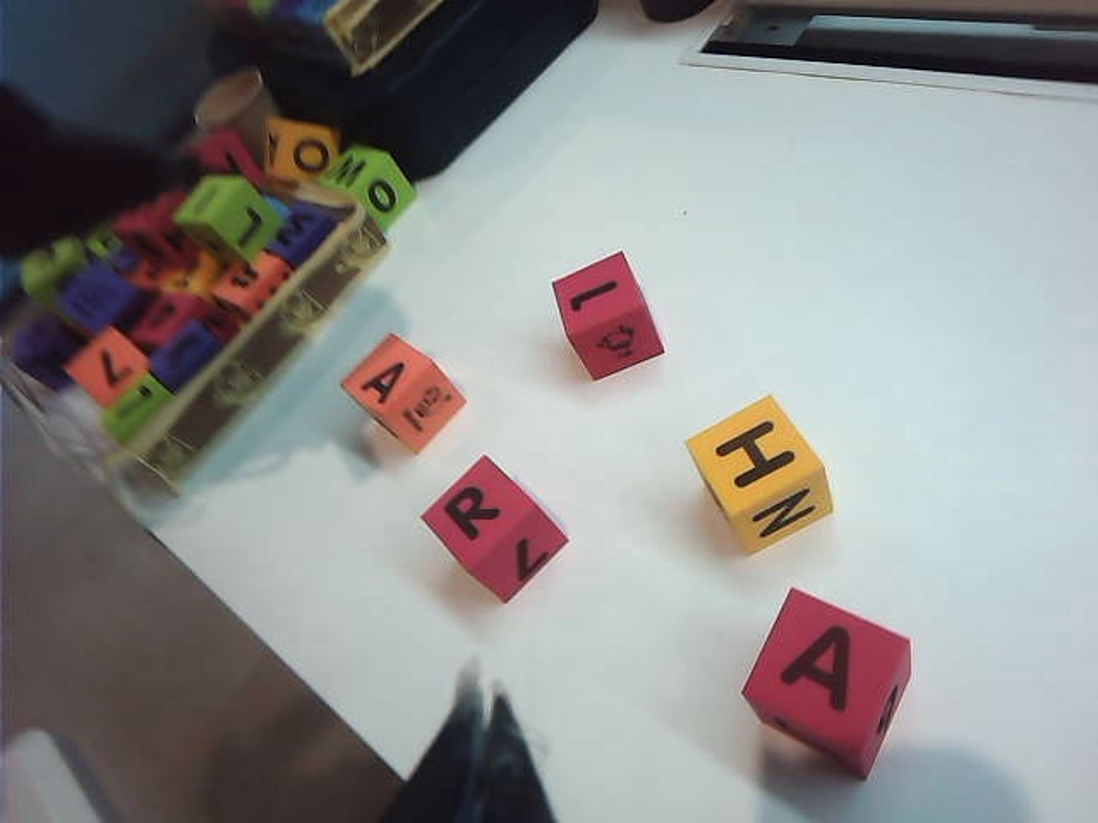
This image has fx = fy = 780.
Q1. Taking min over x of the image's centre point and the yellow block at pixel x=760, y=470, which would be picked, the object or the centre?
A1. the centre

Q2. Suppose the orange block at pixel x=108, y=364 gets flicked horizontally so it crosses the whole picture before leaving. Does it go left or right?
A2. right

Q3. Leave the leftmost of the two items and take the other. Which one gets taken, the orange block at pixel x=108, y=364 or the magenta block at pixel x=611, y=333?
A3. the magenta block

Q4. Would tapping the yellow block at pixel x=760, y=470 from the left move it closer to the middle of the image?
A4. no

